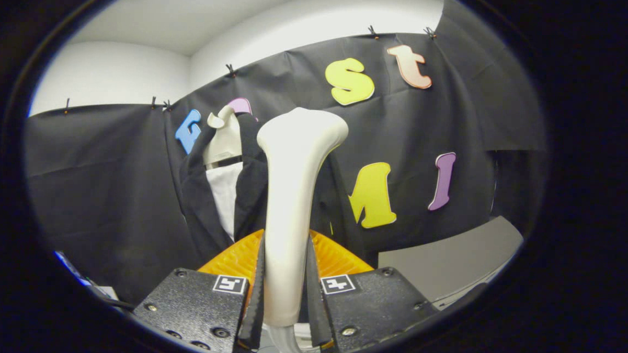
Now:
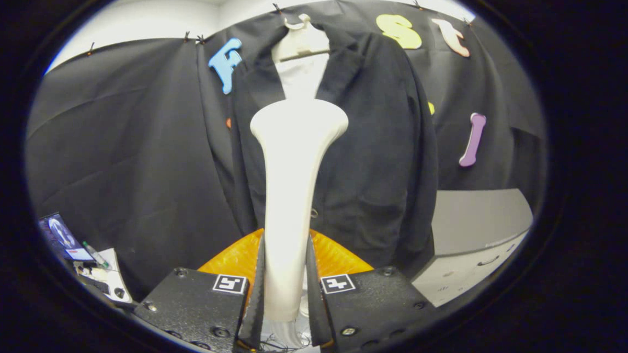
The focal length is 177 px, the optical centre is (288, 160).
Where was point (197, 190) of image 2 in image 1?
[177, 253]
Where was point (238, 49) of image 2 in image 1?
[198, 122]
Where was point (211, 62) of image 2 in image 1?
[177, 134]
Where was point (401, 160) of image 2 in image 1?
hidden
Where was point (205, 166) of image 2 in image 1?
[181, 233]
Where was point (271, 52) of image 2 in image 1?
[203, 155]
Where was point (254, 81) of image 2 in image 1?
[187, 188]
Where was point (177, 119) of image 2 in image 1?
[152, 190]
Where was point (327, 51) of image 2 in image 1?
[238, 159]
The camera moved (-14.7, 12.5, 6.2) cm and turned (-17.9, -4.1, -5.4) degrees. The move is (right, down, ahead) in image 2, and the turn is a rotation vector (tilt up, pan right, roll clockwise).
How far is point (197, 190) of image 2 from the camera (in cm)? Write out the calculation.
Match in image 1: (177, 253)
Lens distortion: too large to triangulate
Estimated depth ≈ 91.0 cm
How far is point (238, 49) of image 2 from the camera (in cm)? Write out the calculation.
Match in image 1: (198, 122)
Lens distortion: too large to triangulate
Estimated depth ≈ 76.3 cm
